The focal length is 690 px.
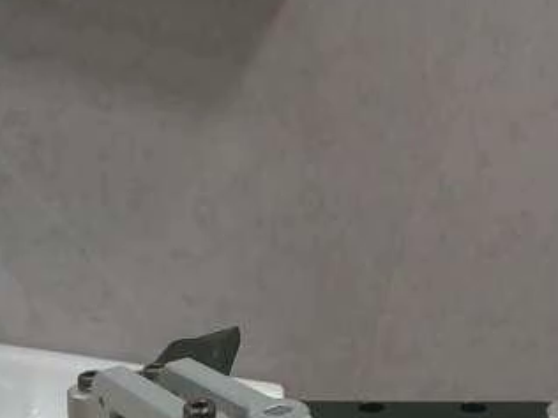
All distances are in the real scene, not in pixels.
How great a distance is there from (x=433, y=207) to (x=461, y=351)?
0.156m

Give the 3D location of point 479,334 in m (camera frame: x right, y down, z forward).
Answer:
(0.200, 0.125, 0.676)

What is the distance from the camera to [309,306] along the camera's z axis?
65.2 cm

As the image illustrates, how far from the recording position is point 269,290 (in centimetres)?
64.4

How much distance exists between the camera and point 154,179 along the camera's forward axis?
60.6 cm

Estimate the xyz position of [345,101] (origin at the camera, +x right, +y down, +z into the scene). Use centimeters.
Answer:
(5.9, -9.5, 60.1)

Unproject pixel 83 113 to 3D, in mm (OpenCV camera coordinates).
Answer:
(-157, -79, 586)

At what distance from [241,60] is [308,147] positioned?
0.308ft

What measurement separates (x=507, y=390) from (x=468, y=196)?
21.7cm

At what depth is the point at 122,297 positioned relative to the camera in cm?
63.3

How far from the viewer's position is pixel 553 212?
0.648m

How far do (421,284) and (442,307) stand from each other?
3.4 cm

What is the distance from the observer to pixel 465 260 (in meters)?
0.654

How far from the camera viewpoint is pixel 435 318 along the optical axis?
0.667 meters

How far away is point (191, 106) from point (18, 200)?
16.1 centimetres

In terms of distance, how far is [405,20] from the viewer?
58.5cm

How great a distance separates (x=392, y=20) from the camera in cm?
58.4

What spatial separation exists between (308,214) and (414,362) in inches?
7.42
